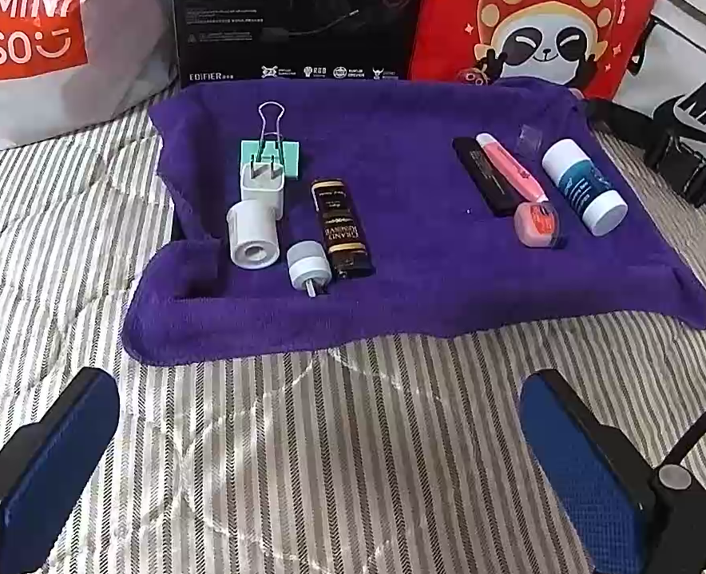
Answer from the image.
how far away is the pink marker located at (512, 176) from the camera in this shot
35.5cm.

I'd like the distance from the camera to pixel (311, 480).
22.7cm.

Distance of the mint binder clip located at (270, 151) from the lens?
32.7cm.

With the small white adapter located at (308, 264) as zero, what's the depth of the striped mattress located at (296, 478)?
-4.3cm.

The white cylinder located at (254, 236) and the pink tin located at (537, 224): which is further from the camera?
The pink tin.

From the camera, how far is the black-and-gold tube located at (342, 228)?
30.2cm.

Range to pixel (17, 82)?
26.9cm.

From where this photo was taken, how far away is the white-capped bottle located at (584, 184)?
33.0cm.

